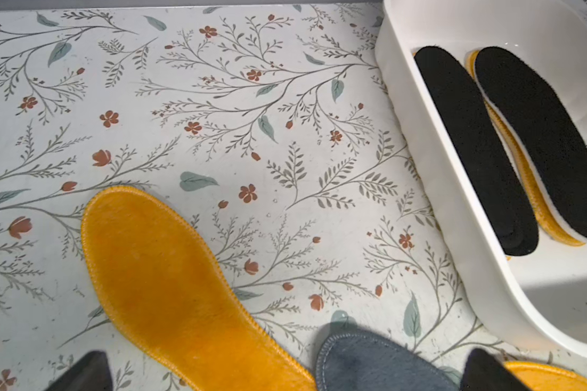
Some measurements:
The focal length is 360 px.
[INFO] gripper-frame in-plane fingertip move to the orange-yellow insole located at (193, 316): Left 6.3 centimetres, then down 11.3 centimetres.
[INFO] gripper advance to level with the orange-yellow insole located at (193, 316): 11.6 centimetres.
